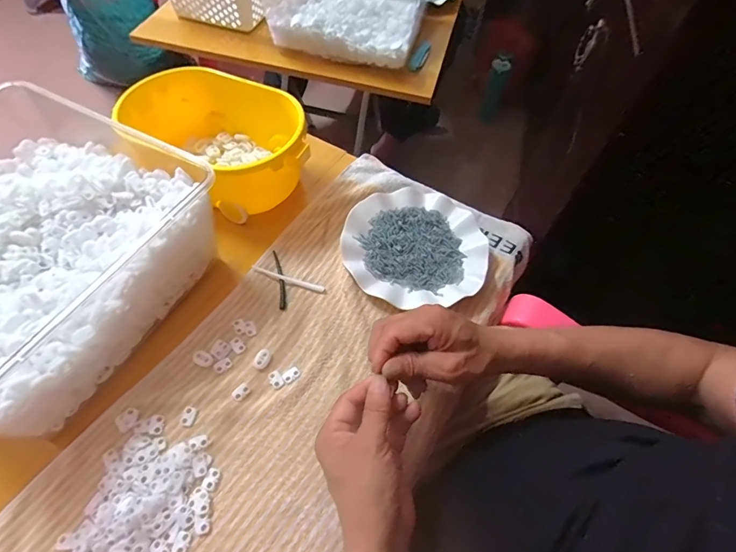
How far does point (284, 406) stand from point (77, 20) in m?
1.48

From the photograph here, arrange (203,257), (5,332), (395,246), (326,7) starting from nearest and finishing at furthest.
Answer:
(5,332) < (203,257) < (395,246) < (326,7)

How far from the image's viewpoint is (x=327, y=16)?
0.75 m

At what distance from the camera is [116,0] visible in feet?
3.86

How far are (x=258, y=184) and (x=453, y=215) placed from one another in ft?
0.86

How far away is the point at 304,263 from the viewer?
20.65 inches

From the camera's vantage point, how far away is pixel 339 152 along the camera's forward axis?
645mm

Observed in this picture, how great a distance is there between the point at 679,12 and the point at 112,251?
2.475ft

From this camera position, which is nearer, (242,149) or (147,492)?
(147,492)

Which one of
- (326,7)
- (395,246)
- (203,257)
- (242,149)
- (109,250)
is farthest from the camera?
(326,7)

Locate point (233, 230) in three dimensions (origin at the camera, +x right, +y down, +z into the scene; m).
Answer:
(-0.182, -0.062, 0.557)

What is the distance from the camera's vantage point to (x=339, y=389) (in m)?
0.44

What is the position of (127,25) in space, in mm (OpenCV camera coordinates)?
(-723, -756, 1241)

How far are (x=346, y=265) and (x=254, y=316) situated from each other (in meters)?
0.12

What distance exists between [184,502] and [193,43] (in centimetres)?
83.9

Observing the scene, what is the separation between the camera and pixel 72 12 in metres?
1.25

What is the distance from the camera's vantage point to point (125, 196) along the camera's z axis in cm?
44.9

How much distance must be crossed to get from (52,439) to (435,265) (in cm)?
45.5

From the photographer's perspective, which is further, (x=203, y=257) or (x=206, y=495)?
(x=203, y=257)

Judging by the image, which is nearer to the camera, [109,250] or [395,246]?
[109,250]

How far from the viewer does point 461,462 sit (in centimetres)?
43.0

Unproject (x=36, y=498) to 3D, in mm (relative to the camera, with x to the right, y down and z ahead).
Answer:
(-300, 202, 374)

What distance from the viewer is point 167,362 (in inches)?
17.62
